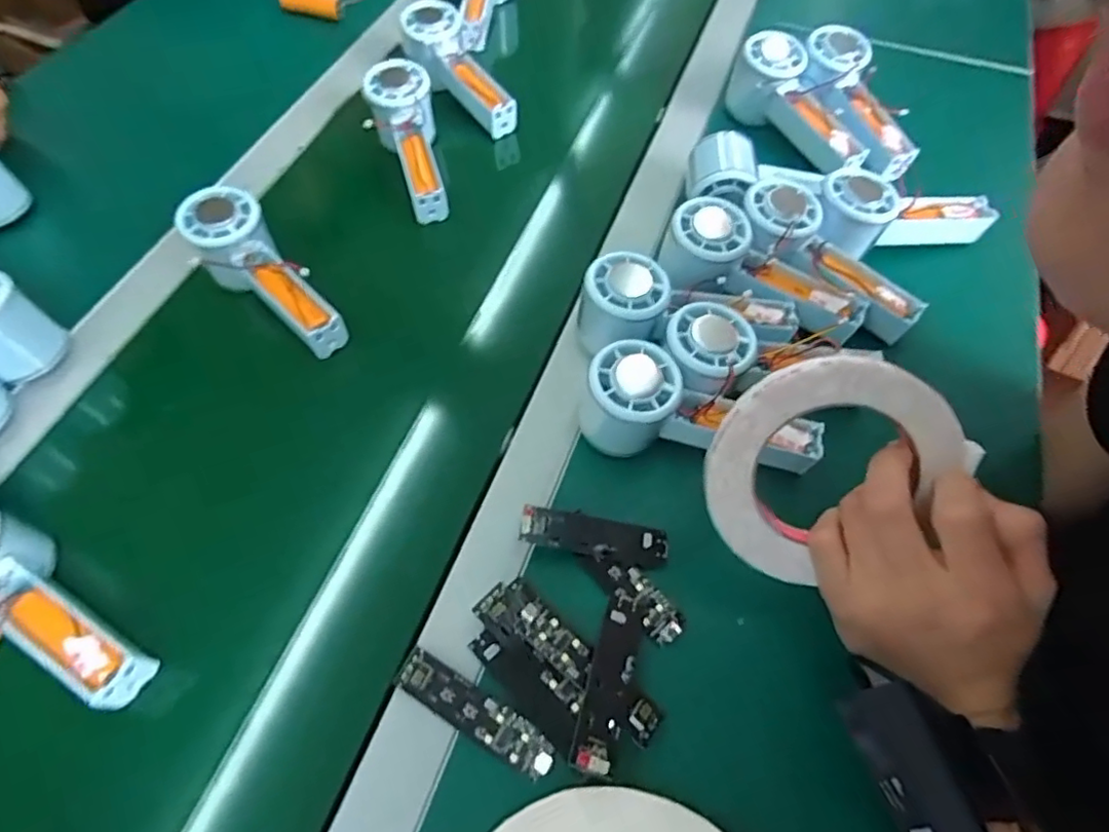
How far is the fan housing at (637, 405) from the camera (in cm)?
39.1
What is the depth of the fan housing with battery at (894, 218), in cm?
46.7
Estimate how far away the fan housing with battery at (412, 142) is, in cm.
54.1
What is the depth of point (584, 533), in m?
0.36
